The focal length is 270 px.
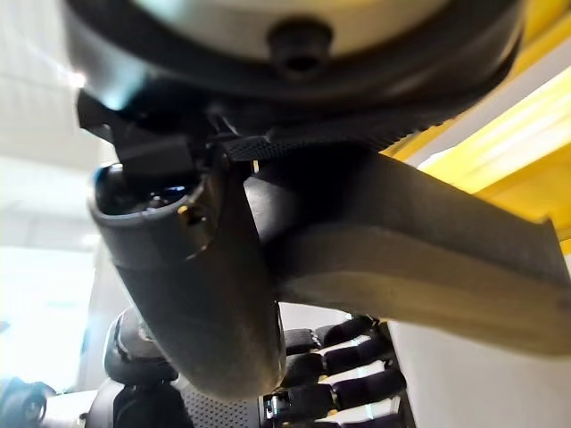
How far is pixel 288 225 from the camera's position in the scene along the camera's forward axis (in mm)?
89

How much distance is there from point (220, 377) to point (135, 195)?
0.234ft

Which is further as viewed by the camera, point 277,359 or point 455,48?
point 277,359

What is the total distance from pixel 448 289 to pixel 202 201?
0.095 m

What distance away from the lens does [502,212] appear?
113mm

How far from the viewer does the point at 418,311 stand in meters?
0.109

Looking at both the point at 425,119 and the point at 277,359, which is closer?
the point at 425,119

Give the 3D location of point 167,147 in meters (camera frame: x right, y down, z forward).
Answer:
(-0.028, -0.018, 0.064)

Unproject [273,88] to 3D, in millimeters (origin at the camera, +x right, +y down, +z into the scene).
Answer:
(-3, -31, 61)

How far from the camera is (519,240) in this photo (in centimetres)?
10.8

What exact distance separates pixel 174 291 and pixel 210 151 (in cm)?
4.0

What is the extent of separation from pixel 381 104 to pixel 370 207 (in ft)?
0.115

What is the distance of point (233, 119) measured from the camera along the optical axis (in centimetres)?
6.7

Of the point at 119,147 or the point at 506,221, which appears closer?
the point at 119,147

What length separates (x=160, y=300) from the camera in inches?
2.96

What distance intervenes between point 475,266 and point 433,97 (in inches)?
2.64

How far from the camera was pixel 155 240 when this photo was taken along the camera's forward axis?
0.216 ft

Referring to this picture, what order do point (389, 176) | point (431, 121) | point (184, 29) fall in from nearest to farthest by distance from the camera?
point (184, 29), point (431, 121), point (389, 176)

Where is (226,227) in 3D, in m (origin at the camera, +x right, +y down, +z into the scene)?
(-0.016, 0.001, 0.071)

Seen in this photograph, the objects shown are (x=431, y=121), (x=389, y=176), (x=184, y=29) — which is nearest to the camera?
(x=184, y=29)

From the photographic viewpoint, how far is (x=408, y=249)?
0.092 metres

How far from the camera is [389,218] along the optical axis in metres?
0.090

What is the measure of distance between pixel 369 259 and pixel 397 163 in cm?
3.9
